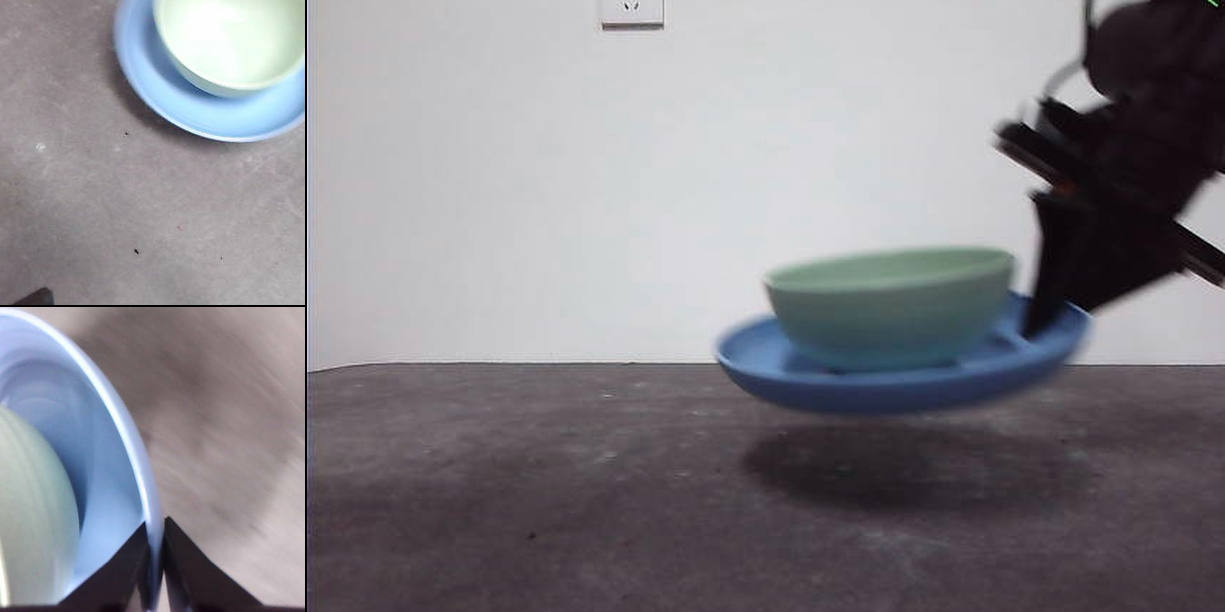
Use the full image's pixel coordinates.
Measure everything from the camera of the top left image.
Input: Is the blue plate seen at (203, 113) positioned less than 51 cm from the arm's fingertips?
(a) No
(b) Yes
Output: b
